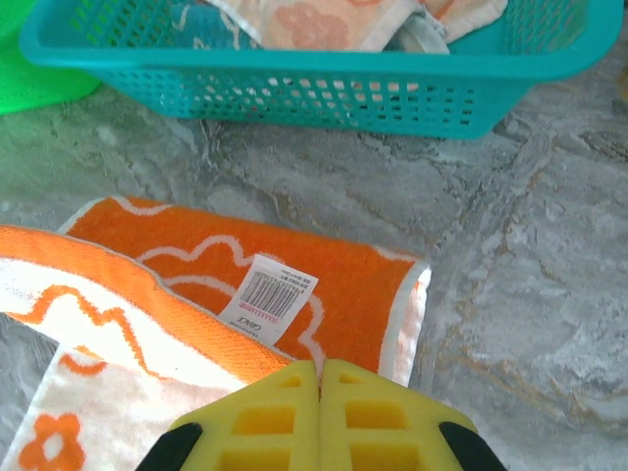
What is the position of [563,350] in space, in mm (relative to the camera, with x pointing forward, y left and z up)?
(216, -141, -65)

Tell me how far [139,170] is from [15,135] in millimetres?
166

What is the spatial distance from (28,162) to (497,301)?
42.4 centimetres

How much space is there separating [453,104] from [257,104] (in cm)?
13.4

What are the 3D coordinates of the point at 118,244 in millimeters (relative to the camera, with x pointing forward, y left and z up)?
(251, 130, -6)

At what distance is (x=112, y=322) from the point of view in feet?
0.52

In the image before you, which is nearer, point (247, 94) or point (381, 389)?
point (381, 389)

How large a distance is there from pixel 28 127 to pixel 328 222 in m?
0.33

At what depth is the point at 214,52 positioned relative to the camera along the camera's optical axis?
0.21m

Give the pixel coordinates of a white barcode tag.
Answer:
(267,297)

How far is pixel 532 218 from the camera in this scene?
245mm

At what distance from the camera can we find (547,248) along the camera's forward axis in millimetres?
237

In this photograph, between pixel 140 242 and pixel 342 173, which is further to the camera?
pixel 342 173

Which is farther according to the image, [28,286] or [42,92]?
[42,92]

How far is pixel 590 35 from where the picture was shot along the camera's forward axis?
164 millimetres

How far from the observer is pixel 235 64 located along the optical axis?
20.6 cm

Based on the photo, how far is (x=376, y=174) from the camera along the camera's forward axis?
0.921 ft

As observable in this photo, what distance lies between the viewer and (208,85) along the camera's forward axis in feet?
0.84
